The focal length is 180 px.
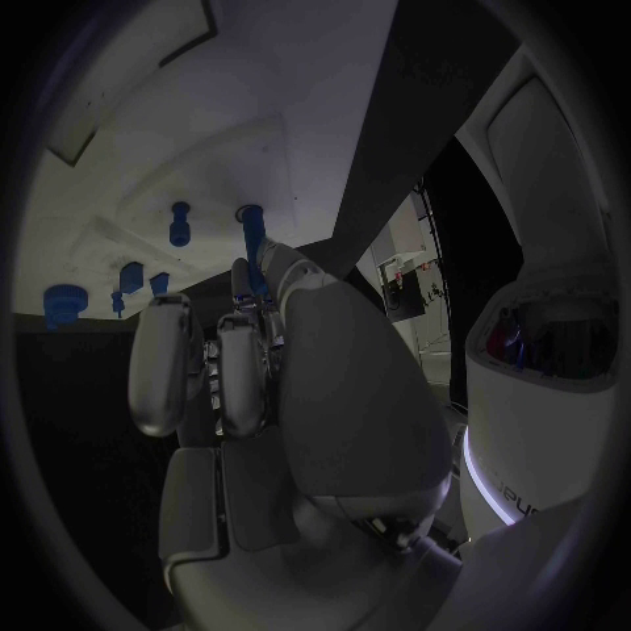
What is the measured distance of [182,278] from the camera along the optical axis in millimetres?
183

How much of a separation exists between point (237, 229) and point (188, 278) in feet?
0.37

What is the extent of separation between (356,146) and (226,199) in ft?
0.30

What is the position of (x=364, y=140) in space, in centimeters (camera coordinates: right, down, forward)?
(3.6, -9.3, 9.2)

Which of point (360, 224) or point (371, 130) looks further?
point (360, 224)

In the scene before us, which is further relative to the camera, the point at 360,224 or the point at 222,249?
the point at 360,224

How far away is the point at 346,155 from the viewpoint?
103mm

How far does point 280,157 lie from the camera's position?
0.279ft

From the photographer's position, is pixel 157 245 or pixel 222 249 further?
pixel 222 249

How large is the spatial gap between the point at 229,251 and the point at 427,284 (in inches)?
121.38

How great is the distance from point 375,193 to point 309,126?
4.22 inches

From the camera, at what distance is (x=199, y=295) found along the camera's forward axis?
28.0cm

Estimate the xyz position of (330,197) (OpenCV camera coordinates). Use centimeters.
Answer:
(1.8, -8.6, 14.7)

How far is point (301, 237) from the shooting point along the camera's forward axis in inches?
8.06

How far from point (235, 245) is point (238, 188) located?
0.07 metres

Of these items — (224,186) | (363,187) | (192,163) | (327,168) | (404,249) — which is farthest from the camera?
(404,249)

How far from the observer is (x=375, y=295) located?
4.780ft

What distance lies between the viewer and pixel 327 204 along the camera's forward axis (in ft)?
0.51

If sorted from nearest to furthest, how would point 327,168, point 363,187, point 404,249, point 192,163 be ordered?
point 192,163 < point 327,168 < point 363,187 < point 404,249

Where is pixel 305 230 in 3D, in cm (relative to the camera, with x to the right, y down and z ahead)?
(-0.6, -7.8, 19.3)

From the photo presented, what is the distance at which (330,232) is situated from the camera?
0.708 ft

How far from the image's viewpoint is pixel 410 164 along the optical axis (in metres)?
0.12

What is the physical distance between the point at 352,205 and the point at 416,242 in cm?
164.7
